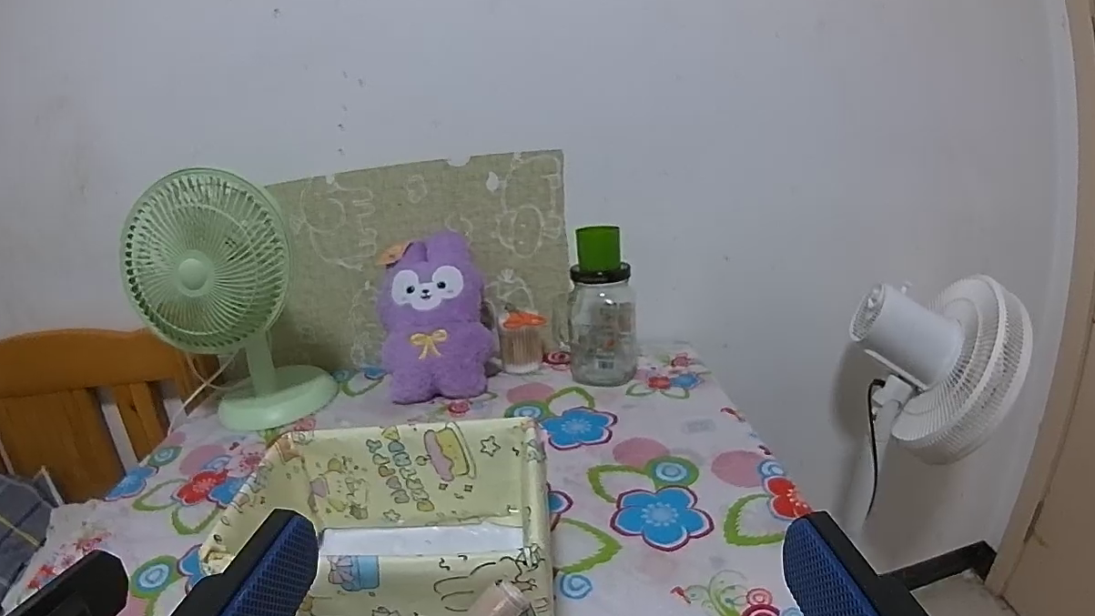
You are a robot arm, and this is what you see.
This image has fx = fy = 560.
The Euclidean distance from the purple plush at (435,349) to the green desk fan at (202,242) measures 30 centimetres.
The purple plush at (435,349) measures 12 centimetres across.
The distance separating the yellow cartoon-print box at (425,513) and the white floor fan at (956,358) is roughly 69 centimetres.
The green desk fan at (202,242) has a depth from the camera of 50 centimetres.
